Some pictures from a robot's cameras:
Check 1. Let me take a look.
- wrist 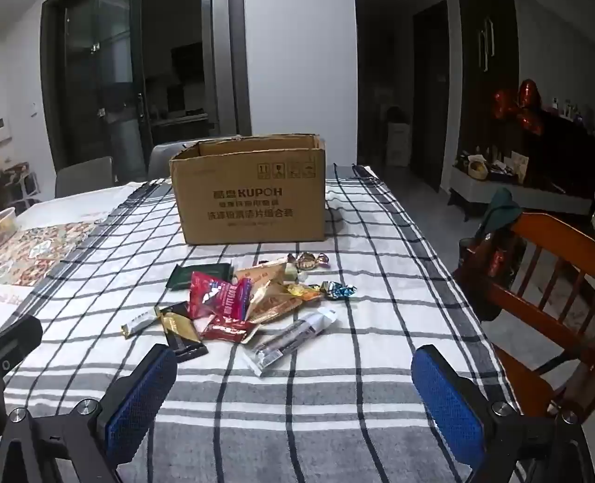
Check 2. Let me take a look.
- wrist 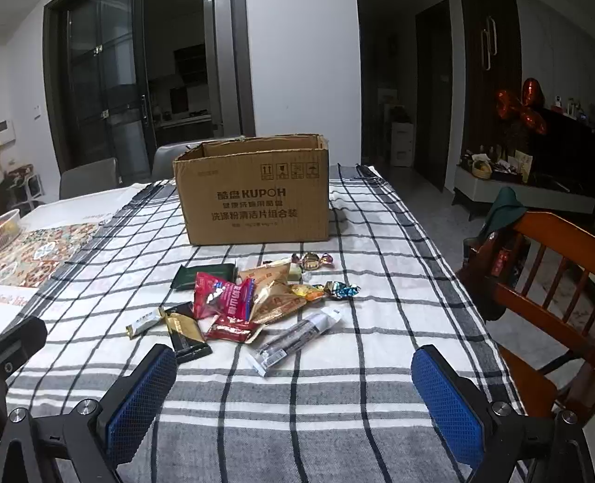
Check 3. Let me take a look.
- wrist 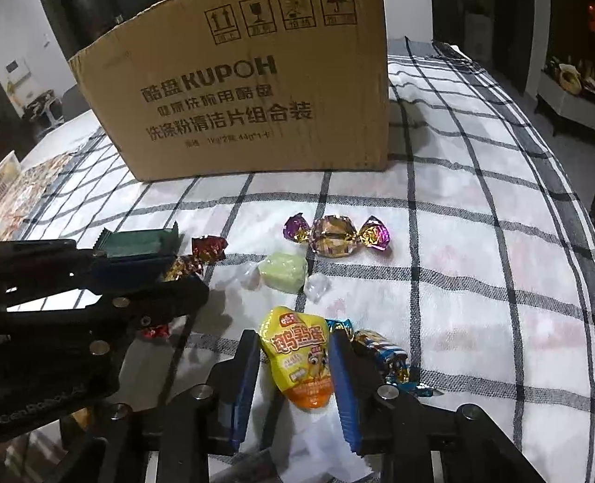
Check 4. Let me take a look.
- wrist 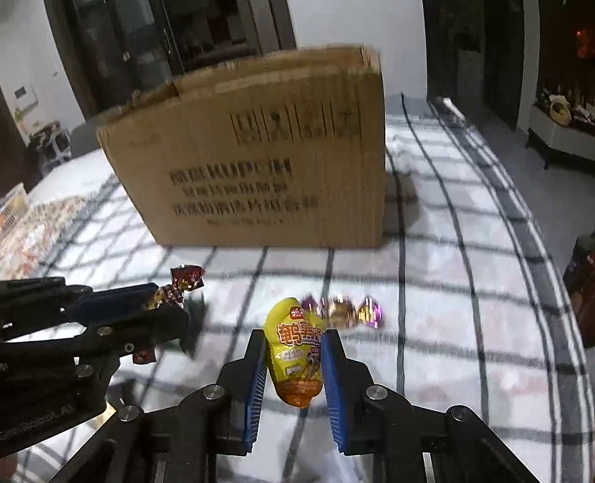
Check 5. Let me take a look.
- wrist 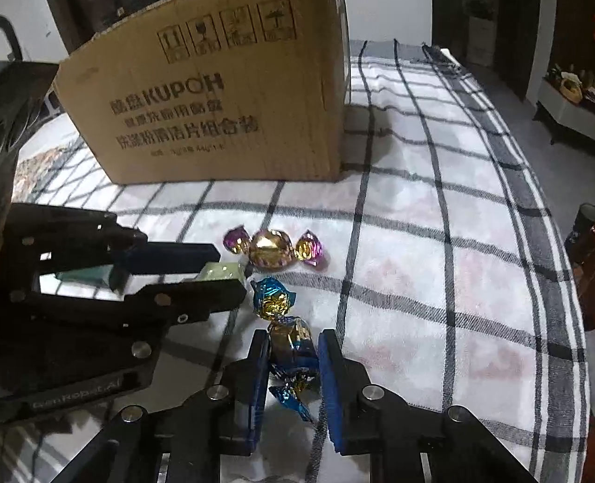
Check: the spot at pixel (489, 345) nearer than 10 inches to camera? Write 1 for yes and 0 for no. 1
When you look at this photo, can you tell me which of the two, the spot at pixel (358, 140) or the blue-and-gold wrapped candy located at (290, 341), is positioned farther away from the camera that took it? The spot at pixel (358, 140)
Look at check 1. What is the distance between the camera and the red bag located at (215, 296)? 12.0 inches
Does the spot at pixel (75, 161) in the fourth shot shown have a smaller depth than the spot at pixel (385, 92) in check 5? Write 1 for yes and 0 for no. 0
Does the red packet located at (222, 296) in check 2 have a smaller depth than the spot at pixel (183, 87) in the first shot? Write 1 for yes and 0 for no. 1
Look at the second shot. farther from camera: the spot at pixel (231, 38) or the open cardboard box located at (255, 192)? The spot at pixel (231, 38)
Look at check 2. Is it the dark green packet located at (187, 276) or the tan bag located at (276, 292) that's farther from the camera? The dark green packet
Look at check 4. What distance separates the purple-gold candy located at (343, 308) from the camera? 7.4 inches
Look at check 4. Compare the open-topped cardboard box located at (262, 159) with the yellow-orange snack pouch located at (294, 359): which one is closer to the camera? The yellow-orange snack pouch
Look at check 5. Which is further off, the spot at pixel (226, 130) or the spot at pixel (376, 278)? The spot at pixel (226, 130)
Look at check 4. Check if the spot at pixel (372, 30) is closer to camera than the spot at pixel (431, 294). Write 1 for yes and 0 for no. 0
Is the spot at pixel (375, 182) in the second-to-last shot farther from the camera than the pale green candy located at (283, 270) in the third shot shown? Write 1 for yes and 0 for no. 1
